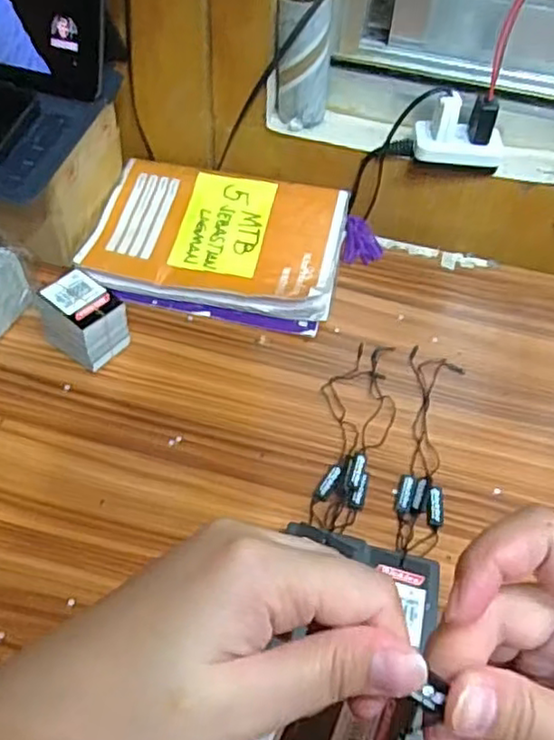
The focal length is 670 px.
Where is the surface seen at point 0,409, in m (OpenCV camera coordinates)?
(-0.193, 0.028, 0.470)

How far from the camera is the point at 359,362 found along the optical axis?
51.6cm

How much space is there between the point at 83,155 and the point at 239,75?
0.14 m

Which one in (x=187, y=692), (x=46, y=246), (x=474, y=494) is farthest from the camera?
(x=46, y=246)

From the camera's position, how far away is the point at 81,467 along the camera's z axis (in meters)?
0.45

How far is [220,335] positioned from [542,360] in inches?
10.05

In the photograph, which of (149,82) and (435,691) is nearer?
(435,691)

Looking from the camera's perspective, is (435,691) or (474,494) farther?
(474,494)

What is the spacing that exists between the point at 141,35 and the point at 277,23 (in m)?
0.11

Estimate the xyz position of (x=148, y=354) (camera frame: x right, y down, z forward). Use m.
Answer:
(-0.098, -0.012, 0.508)

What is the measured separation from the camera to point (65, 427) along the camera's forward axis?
46.4cm

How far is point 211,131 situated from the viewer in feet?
1.94

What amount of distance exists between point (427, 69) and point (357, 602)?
52.3cm

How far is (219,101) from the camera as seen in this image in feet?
1.87

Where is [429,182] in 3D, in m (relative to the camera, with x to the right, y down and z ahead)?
(0.131, -0.161, 0.571)

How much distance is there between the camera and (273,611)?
17.8cm

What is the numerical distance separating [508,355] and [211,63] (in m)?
0.34

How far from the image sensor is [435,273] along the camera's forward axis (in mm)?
579

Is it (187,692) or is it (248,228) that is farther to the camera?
(248,228)

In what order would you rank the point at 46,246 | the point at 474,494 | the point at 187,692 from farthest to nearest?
the point at 46,246
the point at 474,494
the point at 187,692

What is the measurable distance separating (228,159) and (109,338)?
0.22m

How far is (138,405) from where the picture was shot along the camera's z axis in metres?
0.48

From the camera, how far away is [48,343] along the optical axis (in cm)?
51.1
